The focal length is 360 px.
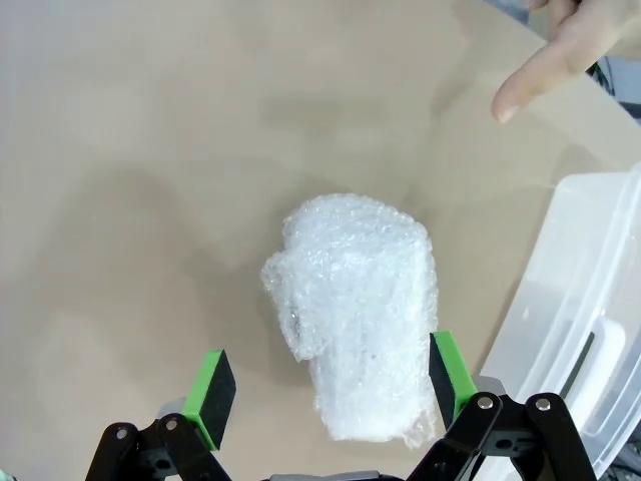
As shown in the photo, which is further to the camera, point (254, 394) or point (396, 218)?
point (254, 394)

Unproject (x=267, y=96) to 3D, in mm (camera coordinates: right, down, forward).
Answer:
(-35, -94, 215)

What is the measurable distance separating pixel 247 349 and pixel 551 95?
0.32m

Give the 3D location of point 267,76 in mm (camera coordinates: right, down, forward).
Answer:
(-35, -107, 212)

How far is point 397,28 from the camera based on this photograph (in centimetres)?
21.7

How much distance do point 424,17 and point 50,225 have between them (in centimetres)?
30.3

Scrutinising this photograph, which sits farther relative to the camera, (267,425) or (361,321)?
(267,425)

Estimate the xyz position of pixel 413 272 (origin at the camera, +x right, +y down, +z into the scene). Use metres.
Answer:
(0.044, 0.013, 0.174)

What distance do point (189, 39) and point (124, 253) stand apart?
14.7 centimetres

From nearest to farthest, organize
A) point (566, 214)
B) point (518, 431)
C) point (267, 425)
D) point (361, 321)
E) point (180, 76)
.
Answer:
point (518, 431)
point (361, 321)
point (180, 76)
point (566, 214)
point (267, 425)

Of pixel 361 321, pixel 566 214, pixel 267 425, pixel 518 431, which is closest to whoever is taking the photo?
pixel 518 431

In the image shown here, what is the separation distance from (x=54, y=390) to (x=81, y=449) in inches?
2.81

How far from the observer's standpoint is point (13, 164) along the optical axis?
7.39 inches

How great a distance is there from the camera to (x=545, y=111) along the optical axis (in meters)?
0.25

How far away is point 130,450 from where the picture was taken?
0.08 m

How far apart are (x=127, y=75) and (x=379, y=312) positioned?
0.690 feet

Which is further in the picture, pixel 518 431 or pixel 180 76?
pixel 180 76

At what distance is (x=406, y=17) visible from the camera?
0.709 ft

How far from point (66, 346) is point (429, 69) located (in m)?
0.34

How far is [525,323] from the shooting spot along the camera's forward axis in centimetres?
25.7

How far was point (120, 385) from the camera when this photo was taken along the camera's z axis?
0.793 ft

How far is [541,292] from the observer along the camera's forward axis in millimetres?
250

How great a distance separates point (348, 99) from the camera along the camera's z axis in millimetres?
224
